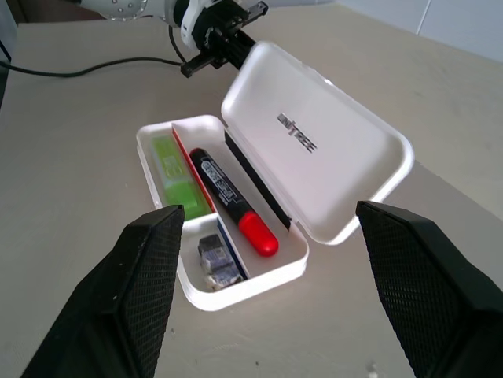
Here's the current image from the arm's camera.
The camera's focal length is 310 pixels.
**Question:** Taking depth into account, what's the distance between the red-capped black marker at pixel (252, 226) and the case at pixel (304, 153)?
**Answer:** ~7.0 cm

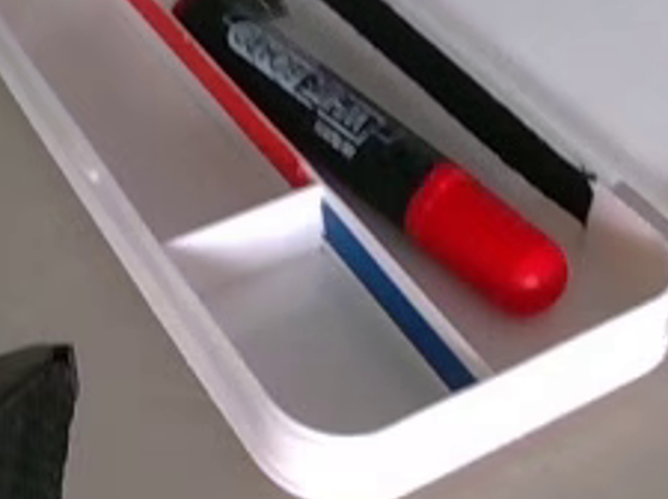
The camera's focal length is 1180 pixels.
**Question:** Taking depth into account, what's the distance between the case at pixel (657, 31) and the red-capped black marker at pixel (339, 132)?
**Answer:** ~6.8 cm

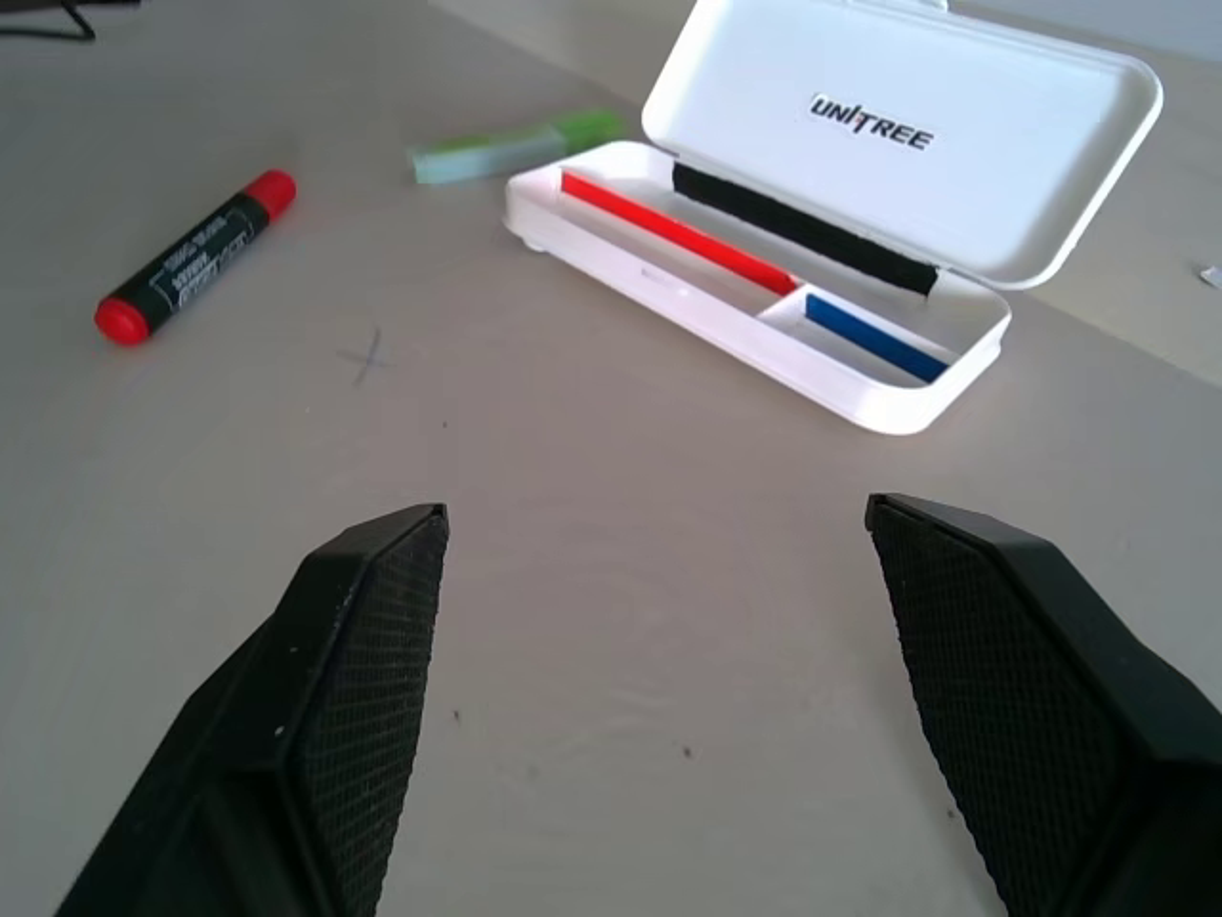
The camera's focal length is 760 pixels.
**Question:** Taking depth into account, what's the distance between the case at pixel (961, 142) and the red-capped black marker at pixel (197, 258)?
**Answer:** ~29.9 cm

